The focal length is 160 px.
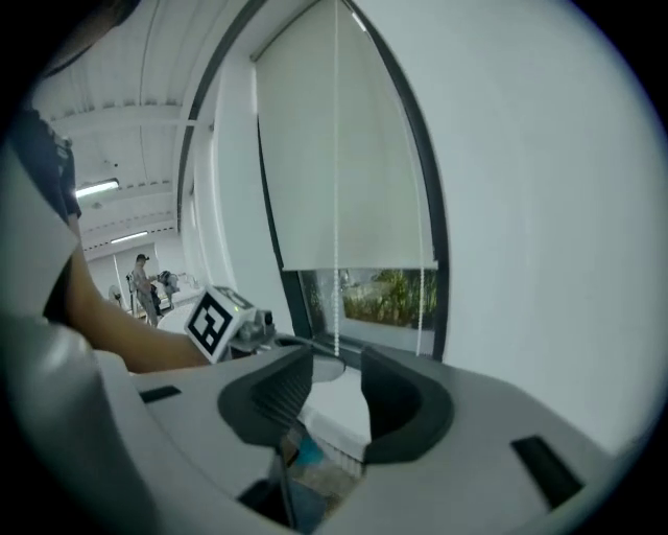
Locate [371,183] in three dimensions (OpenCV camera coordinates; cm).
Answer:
(10.3, -25.5, 42.8)

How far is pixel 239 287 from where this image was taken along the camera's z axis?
0.65 meters

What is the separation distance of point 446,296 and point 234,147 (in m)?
1.07

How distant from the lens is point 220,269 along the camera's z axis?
3.971 ft

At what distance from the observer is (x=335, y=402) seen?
54.7 centimetres

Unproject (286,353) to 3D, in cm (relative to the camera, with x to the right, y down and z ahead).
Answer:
(-3.0, 5.0, 8.5)

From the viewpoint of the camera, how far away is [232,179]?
0.60m

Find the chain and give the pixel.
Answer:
(336, 208)

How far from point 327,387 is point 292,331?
0.37 meters

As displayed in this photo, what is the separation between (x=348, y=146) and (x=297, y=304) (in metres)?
0.82

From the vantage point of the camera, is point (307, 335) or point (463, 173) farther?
point (307, 335)

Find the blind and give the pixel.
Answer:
(335, 157)

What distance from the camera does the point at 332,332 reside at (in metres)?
1.00

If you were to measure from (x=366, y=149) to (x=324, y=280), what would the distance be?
74.0cm

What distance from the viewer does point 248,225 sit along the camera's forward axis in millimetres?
688

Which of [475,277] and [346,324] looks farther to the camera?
[346,324]

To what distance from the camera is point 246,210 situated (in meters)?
0.68

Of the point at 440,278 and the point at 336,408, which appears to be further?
the point at 336,408

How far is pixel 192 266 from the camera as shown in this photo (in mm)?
2219
